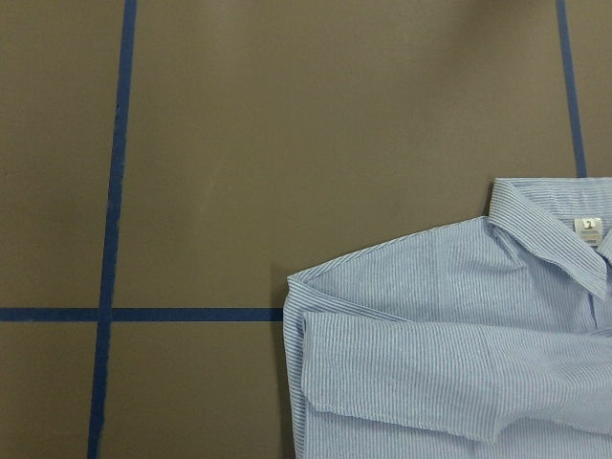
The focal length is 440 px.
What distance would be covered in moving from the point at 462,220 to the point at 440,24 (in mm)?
183

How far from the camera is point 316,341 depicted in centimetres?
33.5

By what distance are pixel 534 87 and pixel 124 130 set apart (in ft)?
1.176

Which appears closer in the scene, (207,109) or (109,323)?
(109,323)

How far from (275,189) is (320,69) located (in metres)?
0.114

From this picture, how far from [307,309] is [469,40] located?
0.284 meters

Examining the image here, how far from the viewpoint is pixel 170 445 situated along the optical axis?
0.314m

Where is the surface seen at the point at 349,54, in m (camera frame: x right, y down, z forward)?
(0.037, -0.154, 0.386)

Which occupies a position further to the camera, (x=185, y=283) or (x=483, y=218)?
(x=483, y=218)

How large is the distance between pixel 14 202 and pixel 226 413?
22.1 cm

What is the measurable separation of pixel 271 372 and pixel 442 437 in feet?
0.457

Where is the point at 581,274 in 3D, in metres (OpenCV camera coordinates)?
(0.231, 0.036, 0.373)

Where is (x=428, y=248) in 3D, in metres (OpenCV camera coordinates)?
(0.099, 0.013, 0.360)

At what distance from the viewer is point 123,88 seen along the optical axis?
0.355 meters

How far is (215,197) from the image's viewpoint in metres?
0.349

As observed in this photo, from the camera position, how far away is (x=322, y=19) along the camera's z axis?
389 millimetres

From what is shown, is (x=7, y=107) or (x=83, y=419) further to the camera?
(x=7, y=107)

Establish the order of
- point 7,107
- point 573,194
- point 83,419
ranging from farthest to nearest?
point 573,194
point 7,107
point 83,419

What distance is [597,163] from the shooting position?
39.7cm

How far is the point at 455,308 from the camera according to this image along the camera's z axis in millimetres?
357

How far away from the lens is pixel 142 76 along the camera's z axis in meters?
0.359

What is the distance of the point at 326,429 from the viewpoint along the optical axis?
32.9 centimetres

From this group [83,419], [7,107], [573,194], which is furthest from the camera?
[573,194]
